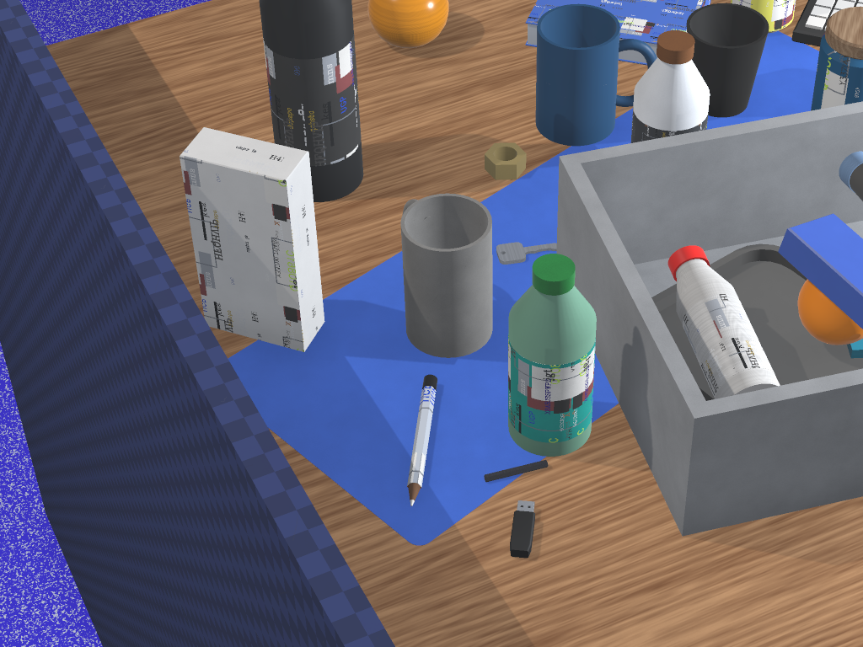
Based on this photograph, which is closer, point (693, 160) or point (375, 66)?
point (693, 160)

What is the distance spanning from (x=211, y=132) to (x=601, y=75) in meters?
0.39

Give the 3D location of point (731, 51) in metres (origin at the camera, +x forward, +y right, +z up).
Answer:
(1.566, 0.266, 0.241)

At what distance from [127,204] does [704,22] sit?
0.77m

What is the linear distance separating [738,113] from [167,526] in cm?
71.8

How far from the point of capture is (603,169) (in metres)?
1.40

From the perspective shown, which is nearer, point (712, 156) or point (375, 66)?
point (712, 156)

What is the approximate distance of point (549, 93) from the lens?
1.57 metres

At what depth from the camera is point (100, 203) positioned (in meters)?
1.02

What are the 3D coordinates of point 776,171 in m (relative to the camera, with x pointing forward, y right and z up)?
(1.445, 0.282, 0.124)

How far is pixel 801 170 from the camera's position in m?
1.45

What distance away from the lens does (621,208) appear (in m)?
1.43

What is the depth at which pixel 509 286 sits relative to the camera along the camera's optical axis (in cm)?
146.3

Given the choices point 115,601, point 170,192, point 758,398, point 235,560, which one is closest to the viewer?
point 235,560

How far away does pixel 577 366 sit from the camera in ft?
4.15

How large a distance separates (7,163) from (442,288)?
1.151ft

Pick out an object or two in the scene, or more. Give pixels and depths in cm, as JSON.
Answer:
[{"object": "bottle", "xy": [551, 361], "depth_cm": 125.4}, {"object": "USB stick", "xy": [522, 529], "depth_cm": 125.7}]

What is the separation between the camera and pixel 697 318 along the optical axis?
1.33 meters
